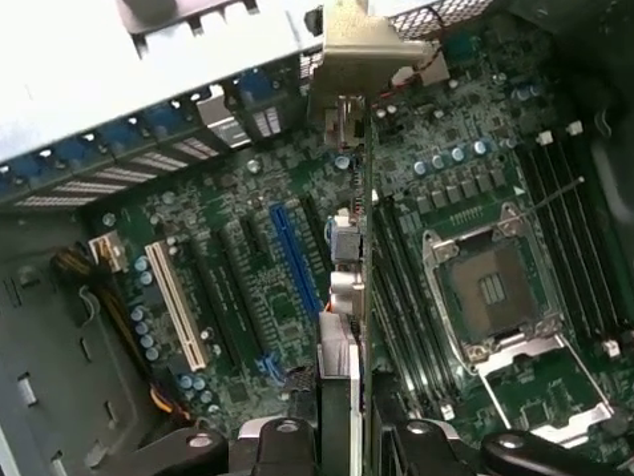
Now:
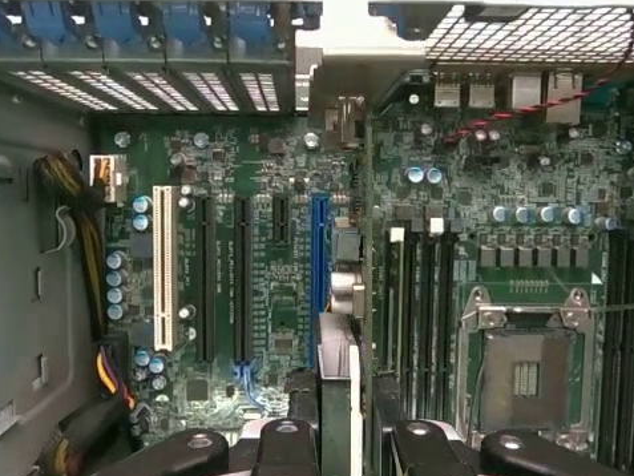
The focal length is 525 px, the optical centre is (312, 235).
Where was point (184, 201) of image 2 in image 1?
[172, 249]
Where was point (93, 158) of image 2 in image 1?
[92, 242]
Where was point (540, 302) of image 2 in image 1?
[480, 224]
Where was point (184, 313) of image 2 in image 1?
[204, 335]
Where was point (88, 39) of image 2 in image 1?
[57, 163]
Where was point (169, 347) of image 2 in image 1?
[203, 365]
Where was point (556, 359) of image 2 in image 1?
[510, 265]
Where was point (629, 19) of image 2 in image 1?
[427, 11]
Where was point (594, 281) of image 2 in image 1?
[518, 192]
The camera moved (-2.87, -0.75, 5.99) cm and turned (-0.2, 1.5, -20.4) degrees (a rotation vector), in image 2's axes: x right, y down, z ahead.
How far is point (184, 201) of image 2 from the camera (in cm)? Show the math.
Same point in image 1: (172, 249)
Lens distortion: small
Corrected for the turn = (172, 249) rotated by (0.2, -1.5, 20.4) degrees = (162, 195)
Disparity in x = 162 - 184 = -22 px
Pixels from centre = 162 - 312 = -150 px
Depth = (focal length · move right - pixels from centre · move ahead) / disparity = (525 · (-2.87) - (-150) · 5.99) / (-22) = (-1506.75 - (-898.5)) / (-22) = -608.25 / (-22) = 27.6 cm
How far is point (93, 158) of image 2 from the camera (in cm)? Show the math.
Same point in image 1: (92, 242)
Lens distortion: small
Corrected for the turn = (92, 242) rotated by (0.2, -1.5, 20.4) degrees = (88, 160)
Disparity in x = 88 - 93 = -5 px, too small to triangulate
Estimated depth ≈ 25.6 cm
